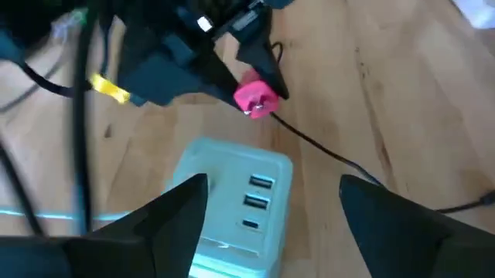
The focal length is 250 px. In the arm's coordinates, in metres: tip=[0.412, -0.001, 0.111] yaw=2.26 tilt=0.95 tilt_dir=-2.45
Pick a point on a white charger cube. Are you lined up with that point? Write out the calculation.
White charger cube: at (235, 202)
Going straight down, the gripper lands at: (268, 209)
Gap right in the picture ≈ -0.018 m
Gap up in the picture ≈ 0.003 m
Picture right, in the arm's axes = (cos(yaw), sin(yaw)) = (cos(2.26), sin(2.26)) = (-0.636, 0.772)
Picture up, in the arm's axes = (-sin(yaw), cos(yaw)) = (-0.772, -0.636)
Move = gap right × picture right + gap up × picture up = -0.018 × (-0.636, 0.772) + 0.003 × (-0.772, -0.636) = (0.009, -0.016) m
Goal = tip + move = (0.412, -0.001) + (0.009, -0.016) = (0.421, -0.017) m
Distance to move = √(0.009² + (-0.016)²) = 0.018 m
Lined up (within 0.02 m)? 0.018 < 0.02, so yes
